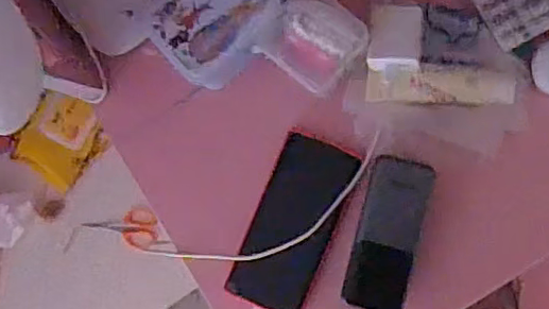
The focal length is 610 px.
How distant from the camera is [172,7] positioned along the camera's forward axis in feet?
1.742

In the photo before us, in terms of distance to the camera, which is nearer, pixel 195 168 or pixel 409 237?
pixel 409 237

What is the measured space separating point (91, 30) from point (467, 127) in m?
0.354

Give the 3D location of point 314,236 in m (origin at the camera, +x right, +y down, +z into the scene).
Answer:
(0.038, 0.074, 0.557)

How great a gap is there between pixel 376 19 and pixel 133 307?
574 mm

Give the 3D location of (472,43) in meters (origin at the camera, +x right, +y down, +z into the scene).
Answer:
(0.179, -0.101, 0.536)

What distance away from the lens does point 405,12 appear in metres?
0.546

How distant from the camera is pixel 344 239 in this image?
548 mm

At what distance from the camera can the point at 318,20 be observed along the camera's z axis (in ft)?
1.638

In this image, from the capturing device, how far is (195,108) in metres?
0.583

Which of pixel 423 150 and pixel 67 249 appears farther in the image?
pixel 67 249

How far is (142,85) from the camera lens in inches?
23.22

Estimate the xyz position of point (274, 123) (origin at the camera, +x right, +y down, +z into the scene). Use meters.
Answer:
(0.002, -0.028, 0.567)

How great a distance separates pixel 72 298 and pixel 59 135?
22.6 centimetres

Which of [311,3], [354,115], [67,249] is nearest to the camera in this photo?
[311,3]

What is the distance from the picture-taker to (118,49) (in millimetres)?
590

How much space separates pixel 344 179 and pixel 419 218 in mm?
79

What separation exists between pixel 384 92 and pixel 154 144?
0.716ft

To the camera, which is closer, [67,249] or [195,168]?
[195,168]

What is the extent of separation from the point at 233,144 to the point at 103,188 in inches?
13.68

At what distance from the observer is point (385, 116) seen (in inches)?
21.40

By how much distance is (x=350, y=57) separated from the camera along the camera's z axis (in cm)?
50.3

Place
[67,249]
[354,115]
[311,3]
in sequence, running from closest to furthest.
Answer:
1. [311,3]
2. [354,115]
3. [67,249]
